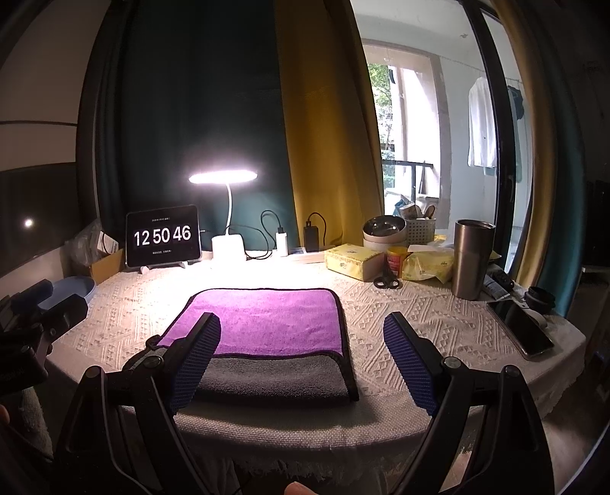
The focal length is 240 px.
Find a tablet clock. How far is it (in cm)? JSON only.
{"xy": [164, 236], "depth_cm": 63.5}
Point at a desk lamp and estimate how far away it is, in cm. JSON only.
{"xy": [227, 248], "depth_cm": 65.9}
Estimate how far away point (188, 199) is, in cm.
68.7
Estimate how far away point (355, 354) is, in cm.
30.0
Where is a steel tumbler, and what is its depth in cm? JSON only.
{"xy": [473, 241], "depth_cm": 35.3}
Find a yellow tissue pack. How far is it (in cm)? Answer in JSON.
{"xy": [357, 262], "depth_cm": 51.7}
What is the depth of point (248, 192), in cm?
66.6
